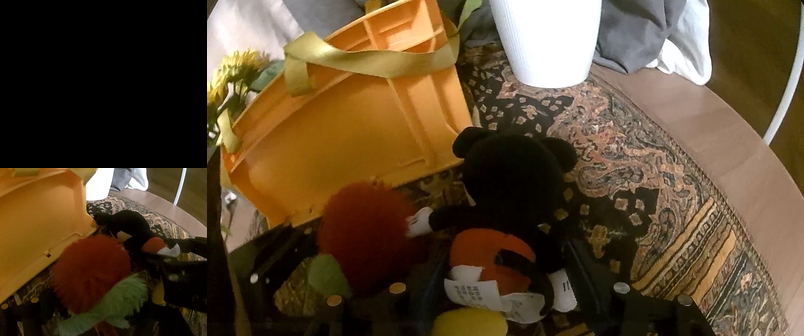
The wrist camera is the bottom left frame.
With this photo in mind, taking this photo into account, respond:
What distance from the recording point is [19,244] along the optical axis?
89mm

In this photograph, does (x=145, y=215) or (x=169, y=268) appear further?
(x=145, y=215)

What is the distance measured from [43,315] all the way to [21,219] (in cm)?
8.5

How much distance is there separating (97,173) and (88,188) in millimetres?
50

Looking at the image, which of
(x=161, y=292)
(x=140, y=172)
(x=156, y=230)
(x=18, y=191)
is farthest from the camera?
(x=140, y=172)

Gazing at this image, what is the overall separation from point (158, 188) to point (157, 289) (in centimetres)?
45.1

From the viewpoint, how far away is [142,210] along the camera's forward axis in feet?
0.877

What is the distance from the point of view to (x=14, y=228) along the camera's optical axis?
0.075 m

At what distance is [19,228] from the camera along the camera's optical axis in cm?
8.0

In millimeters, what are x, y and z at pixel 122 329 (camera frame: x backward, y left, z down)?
(-96, -24, 84)

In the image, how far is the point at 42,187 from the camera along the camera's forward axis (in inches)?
2.90

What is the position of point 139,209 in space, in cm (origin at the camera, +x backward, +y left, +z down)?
(-27.2, -10.0, -11.6)

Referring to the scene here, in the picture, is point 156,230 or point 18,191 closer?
point 18,191

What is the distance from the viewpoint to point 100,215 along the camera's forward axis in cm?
16.1

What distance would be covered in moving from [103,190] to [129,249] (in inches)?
8.96

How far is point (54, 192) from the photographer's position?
0.295ft

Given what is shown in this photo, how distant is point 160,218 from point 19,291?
0.337 meters

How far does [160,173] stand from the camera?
1.060ft

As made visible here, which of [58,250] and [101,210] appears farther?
[101,210]

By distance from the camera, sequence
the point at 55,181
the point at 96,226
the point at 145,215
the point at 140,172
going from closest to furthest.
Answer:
the point at 55,181
the point at 96,226
the point at 145,215
the point at 140,172

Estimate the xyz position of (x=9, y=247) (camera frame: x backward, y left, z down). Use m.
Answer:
(-0.080, 0.094, -0.004)

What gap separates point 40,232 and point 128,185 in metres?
0.426

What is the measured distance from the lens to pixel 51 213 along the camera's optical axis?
0.104 m
